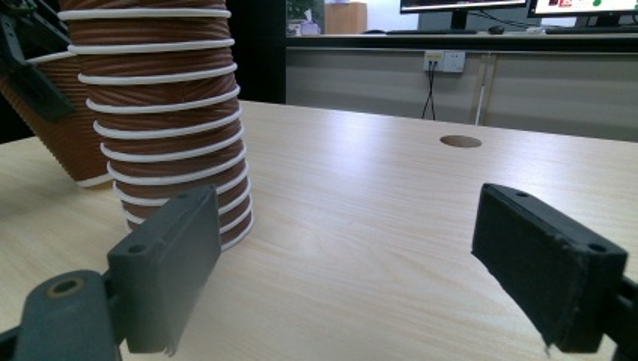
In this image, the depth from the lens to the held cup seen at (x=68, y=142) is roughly 11.2in.
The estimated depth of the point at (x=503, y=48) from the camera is 48.9in.
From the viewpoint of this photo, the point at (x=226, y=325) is 6.4in away.
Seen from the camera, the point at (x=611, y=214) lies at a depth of 9.9in.
